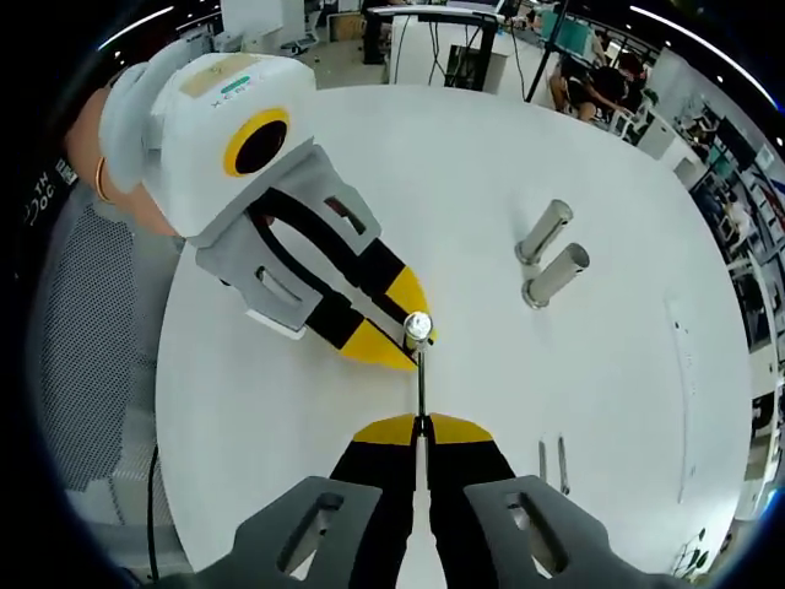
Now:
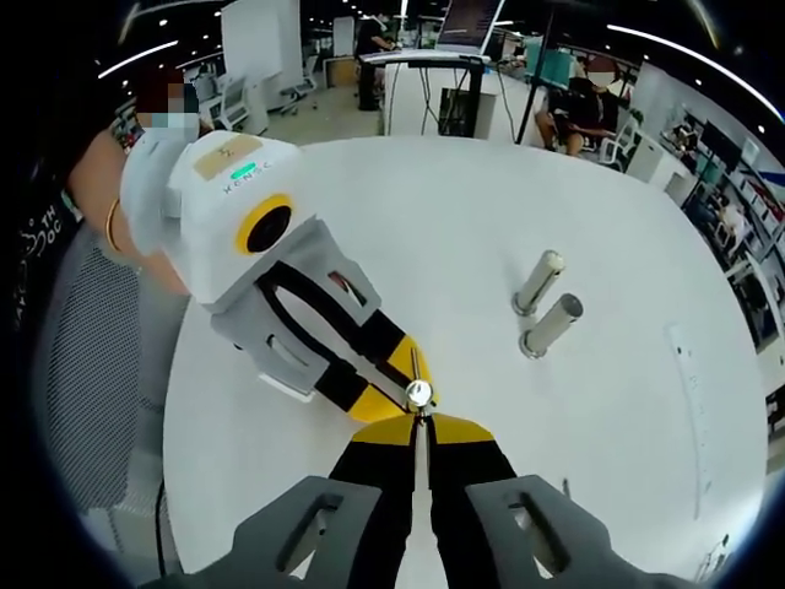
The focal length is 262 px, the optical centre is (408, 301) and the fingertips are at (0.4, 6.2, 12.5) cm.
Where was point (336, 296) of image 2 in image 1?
[333, 223]
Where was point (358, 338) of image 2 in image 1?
[355, 268]
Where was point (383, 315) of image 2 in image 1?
[382, 245]
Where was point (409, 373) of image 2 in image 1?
[407, 306]
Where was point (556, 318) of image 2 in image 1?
[561, 267]
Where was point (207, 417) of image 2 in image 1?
[197, 369]
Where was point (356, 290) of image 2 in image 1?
[354, 217]
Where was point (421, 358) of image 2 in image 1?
[420, 292]
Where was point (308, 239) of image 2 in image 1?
[304, 164]
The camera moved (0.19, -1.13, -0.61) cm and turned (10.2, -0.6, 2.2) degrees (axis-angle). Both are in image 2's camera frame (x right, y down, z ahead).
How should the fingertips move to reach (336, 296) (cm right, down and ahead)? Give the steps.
Match in image 1: (333, 223)
Lens distortion: too large to triangulate
Depth by eye ~ 13.8 cm
Right of the camera = (x - centre x) * depth / focal length = (336 - 408) * 13.8 / 262 = -3.8 cm
Down from the camera = (y - centre y) * depth / focal length = (296 - 301) * 13.8 / 262 = -0.3 cm
From the fingertips = (right, down, depth) - fingertips = (-3.8, -0.3, 13.8) - (0.4, 6.2, 12.5) = (-4.2, -6.5, 1.3) cm
Would closing now pinch that exact spot? no
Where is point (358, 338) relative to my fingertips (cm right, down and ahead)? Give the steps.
Match in image 1: (355, 268)
Lens distortion: small
Corrected for the turn = (355, 268) rotated by (-10.2, 0.6, -2.2) degrees = (358, 317)
Shift in y = 317 - 338 = -21 px
Pixels from centre = 317 - 301 = 16 px
Depth = (focal length * move down - pixels from centre * move ahead) / shift = (262 * (-1.13) - 16 * (-0.61)) / (-21) = (-296.06 - (-9.76)) / (-21) = -286.3 / (-21) = 13.6 cm
Right of the camera = (x - centre x) * depth / focal length = (358 - 408) * 13.6 / 262 = -2.6 cm
Down from the camera = (y - centre y) * depth / focal length = (338 - 301) * 13.6 / 262 = 1.9 cm
From the fingertips = (right, down, depth) - fingertips = (-2.6, 1.9, 13.6) - (0.4, 6.2, 12.5) = (-3.0, -4.3, 1.1) cm
Would closing now pinch that exact spot? no
